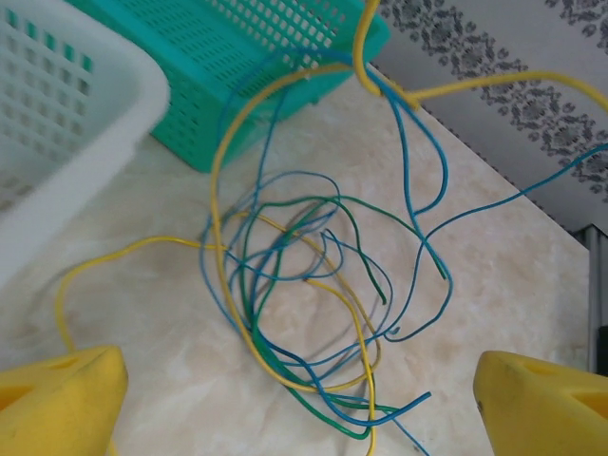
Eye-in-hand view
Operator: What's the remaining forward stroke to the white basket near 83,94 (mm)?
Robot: roughly 143 millimeters
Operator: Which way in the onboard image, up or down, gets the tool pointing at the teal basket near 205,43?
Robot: up
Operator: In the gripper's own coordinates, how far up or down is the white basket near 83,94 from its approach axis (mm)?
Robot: up: 50 millimeters
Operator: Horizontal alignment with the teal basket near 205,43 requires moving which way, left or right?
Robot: left
